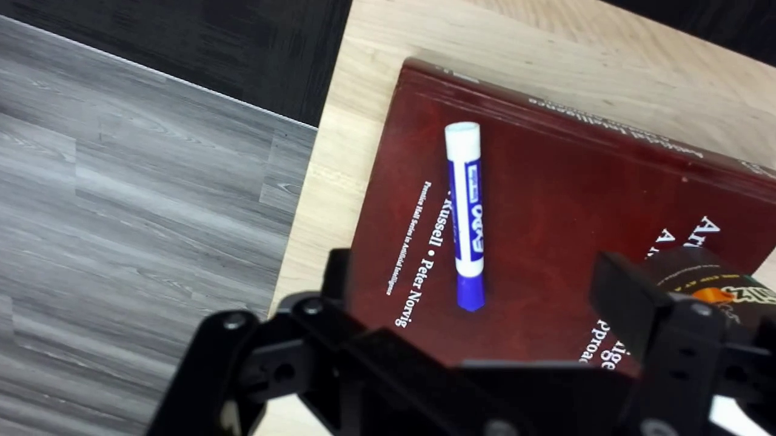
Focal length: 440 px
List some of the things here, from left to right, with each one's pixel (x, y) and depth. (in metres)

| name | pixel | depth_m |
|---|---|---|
| blue and white marker | [462, 139] | 0.240 |
| dark red book | [563, 186] | 0.260 |

